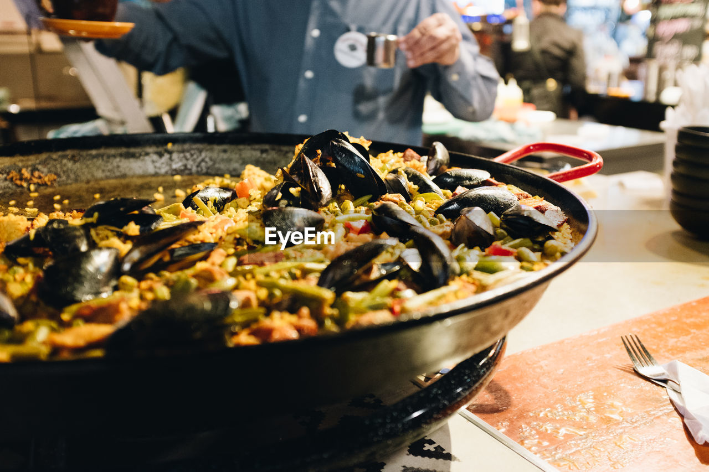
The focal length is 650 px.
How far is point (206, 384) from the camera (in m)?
0.390
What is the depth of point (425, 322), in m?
0.407
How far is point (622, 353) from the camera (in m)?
0.705
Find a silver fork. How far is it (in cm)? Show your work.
Location: (647, 363)
Endpoints: (621, 336), (678, 393)
Size in the image = √((678 − 621)² + (393 − 336)²) = 81 px
Physical size ≈ 8.4 cm
Depth = focal length × physical size / size in the image = 650 × 8.4 / 81 = 67.4 cm
